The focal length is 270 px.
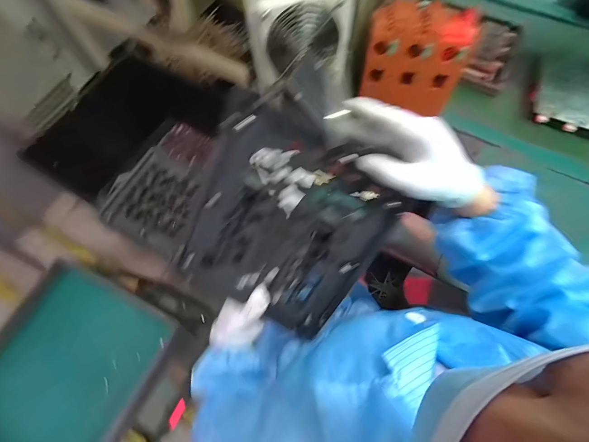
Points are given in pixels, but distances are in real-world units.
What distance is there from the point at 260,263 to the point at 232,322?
96 millimetres

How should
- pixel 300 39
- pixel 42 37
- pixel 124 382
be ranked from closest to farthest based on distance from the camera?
pixel 300 39, pixel 124 382, pixel 42 37

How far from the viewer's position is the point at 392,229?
12.82 inches

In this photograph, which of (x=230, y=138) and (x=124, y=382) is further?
(x=124, y=382)

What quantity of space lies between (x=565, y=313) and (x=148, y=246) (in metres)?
0.757

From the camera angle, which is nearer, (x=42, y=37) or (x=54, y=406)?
(x=54, y=406)

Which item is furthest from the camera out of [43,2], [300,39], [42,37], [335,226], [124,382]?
[42,37]

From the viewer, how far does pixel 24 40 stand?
130.3cm

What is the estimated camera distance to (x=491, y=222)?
0.274 m

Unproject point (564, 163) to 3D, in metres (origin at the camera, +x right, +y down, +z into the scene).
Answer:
(0.503, -0.107, 0.507)

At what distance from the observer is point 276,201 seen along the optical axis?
0.341 m

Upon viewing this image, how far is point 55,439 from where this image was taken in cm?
55.0

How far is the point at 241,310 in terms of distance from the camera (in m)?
0.386

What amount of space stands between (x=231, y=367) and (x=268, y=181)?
260 millimetres

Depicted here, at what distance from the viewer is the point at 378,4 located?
0.432 m

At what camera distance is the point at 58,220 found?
4.014 feet

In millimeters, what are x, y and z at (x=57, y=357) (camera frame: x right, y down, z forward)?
(-537, 309, 617)

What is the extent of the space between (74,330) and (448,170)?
0.867m

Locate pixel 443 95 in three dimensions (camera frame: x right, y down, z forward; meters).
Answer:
(0.256, -0.215, 0.467)

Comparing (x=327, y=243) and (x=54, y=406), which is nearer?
(x=327, y=243)

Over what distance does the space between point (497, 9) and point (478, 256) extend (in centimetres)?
80.8

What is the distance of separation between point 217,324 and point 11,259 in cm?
155.1

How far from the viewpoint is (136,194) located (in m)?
0.704
